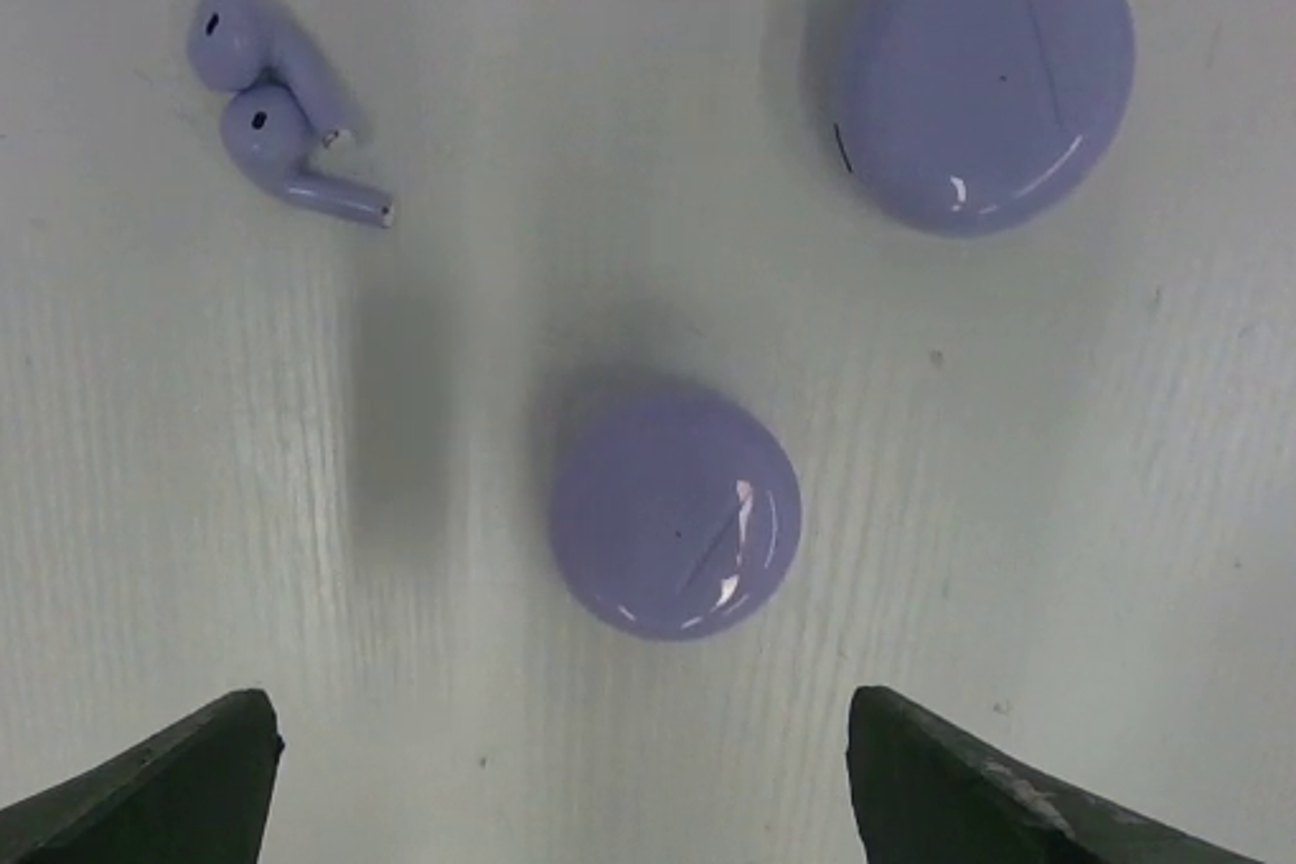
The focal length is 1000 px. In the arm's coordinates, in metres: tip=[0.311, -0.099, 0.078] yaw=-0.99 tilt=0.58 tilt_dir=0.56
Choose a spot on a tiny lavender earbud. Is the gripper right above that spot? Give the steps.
Tiny lavender earbud: at (265, 125)
Going straight down, the gripper lands at: (554, 582)
Error right in the image ≈ -0.050 m
Error up in the image ≈ 0.088 m
Image right, in the arm's axes = (cos(yaw), sin(yaw)) = (cos(-0.99), sin(-0.99)) = (0.549, -0.836)
Image up, in the arm's axes = (-sin(yaw), cos(yaw)) = (0.836, 0.549)
Move = error right * image right + error up * image up = -0.050 * (0.549, -0.836) + 0.088 * (0.836, 0.549) = (0.046, 0.090) m
Target = tip + move = (0.311, -0.099) + (0.046, 0.090) = (0.357, -0.009) m
Distance to move = sqrt(0.046^2 + 0.090^2) = 0.101 m
Lined up (within 0.02 m)? 0.101 >= 0.02, so no
